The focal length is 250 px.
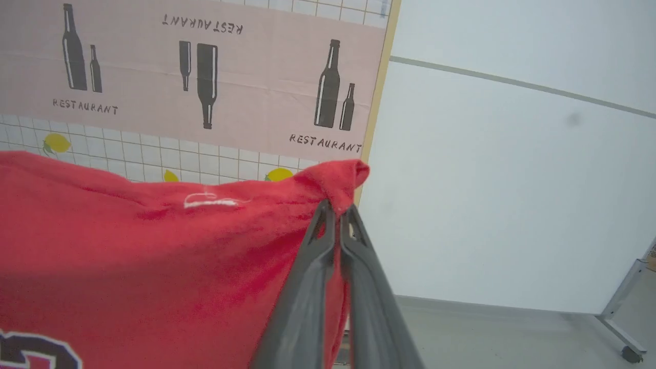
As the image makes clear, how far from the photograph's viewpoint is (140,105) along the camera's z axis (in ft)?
1.90

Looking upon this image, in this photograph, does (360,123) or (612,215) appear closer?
(360,123)

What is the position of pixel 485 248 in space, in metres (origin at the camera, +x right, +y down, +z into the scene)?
(0.530, 0.216, 0.848)

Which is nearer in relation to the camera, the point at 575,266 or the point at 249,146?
the point at 249,146

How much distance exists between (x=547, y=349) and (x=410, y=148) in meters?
0.94

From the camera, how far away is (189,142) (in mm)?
608

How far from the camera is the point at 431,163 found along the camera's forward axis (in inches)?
28.82

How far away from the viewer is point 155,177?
0.63m

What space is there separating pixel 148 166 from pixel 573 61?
113.4 centimetres

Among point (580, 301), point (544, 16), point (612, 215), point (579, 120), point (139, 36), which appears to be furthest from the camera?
point (580, 301)

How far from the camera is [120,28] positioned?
1.685 ft

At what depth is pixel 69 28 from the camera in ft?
1.68

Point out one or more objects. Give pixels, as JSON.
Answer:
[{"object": "shirt", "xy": [154, 246]}]

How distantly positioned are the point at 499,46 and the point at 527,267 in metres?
0.75

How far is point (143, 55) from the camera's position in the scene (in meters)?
0.54

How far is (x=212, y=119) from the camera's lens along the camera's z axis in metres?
0.59

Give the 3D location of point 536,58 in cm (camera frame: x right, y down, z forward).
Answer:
(53.9, -32.5, 63.5)

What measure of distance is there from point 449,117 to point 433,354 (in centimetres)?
78.4
